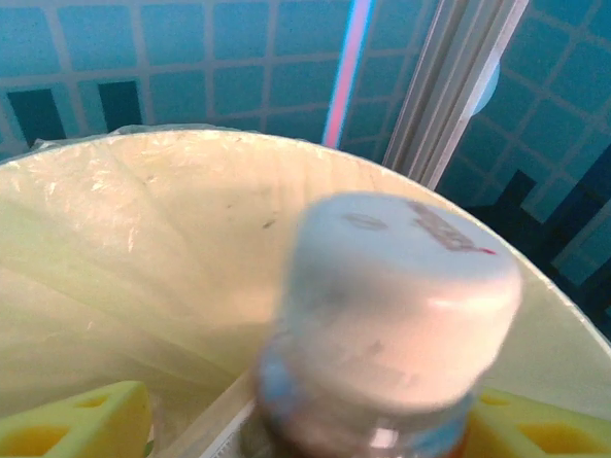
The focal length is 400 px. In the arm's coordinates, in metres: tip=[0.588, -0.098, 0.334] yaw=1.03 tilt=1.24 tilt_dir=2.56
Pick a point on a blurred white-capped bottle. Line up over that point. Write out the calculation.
Blurred white-capped bottle: at (395, 298)
Where the gripper would land: (288, 400)
Offset right in the image ≈ 0.011 m
Offset up in the image ≈ -0.001 m
Image right, in the arm's axes = (cos(yaw), sin(yaw)) = (cos(1.03), sin(1.03)) = (0.515, 0.857)
Image up, in the arm's axes = (-sin(yaw), cos(yaw)) = (-0.857, 0.515)
Move = offset right × image right + offset up × image up = 0.011 × (0.515, 0.857) + (-0.001) × (-0.857, 0.515) = (0.007, 0.009) m
New position = tip + move = (0.588, -0.098) + (0.007, 0.009) = (0.595, -0.089) m
Length of the move = √(0.007² + 0.009²) = 0.011 m
Lined up already (within 0.02 m)? 0.011 < 0.02, so yes
